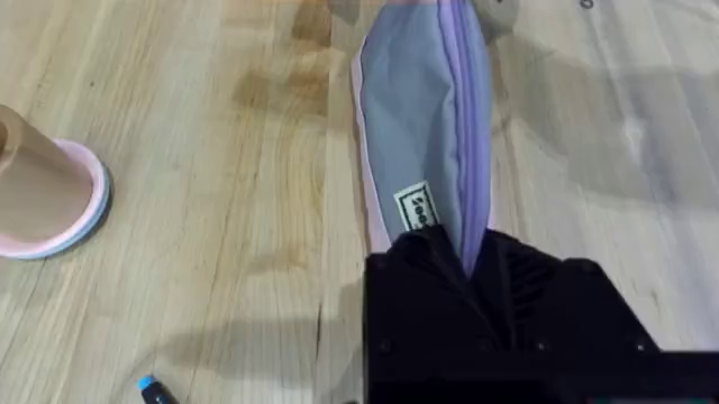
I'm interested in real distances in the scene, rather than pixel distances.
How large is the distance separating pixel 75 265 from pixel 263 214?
11.7cm

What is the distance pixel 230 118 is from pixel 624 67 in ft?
1.038

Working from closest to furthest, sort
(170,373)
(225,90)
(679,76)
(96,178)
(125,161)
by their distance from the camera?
(170,373), (96,178), (125,161), (225,90), (679,76)

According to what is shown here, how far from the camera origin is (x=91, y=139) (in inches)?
11.36

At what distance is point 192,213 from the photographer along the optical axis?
269 millimetres

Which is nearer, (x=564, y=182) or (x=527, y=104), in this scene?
(x=564, y=182)

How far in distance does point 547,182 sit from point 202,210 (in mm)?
238

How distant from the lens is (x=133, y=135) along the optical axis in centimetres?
29.1

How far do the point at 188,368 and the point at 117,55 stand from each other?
0.805ft

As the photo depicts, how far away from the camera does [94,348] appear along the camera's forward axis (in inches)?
9.19

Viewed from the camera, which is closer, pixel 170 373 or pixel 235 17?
pixel 170 373

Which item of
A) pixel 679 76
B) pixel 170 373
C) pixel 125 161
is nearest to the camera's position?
pixel 170 373

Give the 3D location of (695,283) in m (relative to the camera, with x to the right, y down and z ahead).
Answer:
(0.218, 0.050, 0.263)

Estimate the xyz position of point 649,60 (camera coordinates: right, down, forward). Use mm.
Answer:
(244, -121, 339)

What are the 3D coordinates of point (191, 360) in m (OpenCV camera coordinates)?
(-0.094, 0.088, 0.233)

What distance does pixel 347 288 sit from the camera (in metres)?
0.252

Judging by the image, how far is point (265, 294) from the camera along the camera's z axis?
0.249 meters

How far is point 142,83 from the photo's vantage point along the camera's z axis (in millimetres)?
309

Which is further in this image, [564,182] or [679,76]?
[679,76]

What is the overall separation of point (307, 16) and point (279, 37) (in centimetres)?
3.3

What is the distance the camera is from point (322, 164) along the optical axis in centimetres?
28.7

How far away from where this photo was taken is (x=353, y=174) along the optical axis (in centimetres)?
28.5

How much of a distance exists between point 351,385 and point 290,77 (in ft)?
0.733
